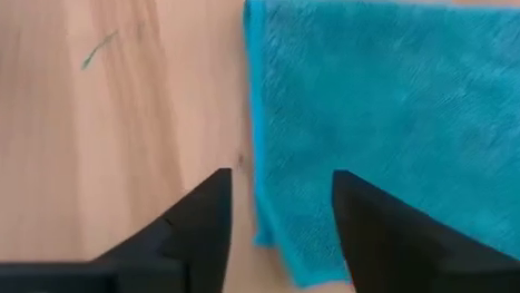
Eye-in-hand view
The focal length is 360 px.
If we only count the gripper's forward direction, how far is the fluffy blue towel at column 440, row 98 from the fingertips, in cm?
Estimated 9.6 centimetres.

